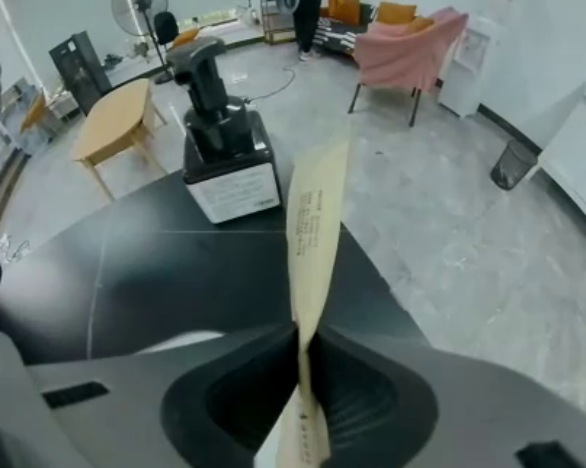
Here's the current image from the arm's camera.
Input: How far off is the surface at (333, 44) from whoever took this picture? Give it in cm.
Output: About 201.3 centimetres
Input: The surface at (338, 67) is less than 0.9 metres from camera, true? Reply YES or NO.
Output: NO
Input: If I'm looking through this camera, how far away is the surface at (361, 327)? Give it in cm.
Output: About 15.5 centimetres
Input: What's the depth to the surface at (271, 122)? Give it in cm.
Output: About 158.0 centimetres
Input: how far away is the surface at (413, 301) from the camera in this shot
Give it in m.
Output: About 0.888 metres
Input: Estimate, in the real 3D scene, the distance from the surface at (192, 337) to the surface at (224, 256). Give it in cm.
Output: About 7.2 centimetres
